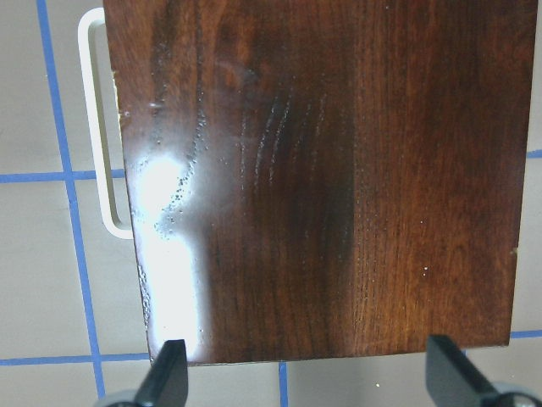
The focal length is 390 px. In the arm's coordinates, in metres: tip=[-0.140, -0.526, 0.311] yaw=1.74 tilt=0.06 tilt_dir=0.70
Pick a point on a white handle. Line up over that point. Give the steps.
White handle: pixel (93, 19)
Spot straight below the gripper: (287, 262)
Offset right in the picture ≈ -0.141 m
Offset up in the picture ≈ 0.177 m
Picture right, in the arm's axes = (cos(yaw), sin(yaw)) = (cos(1.74), sin(1.74)) = (-0.168, 0.986)
Picture up, in the arm's axes = (-sin(yaw), cos(yaw)) = (-0.986, -0.168)
Move = offset right × picture right + offset up × picture up = -0.141 × (-0.168, 0.986) + 0.177 × (-0.986, -0.168) = (-0.151, -0.169) m
Goal = tip + move = (-0.140, -0.526) + (-0.151, -0.169) = (-0.291, -0.695) m
Length of the move = √((-0.151)² + (-0.169)²) = 0.227 m
Lined up before moving (within 0.02 m)? 0.227 ≥ 0.02, so no
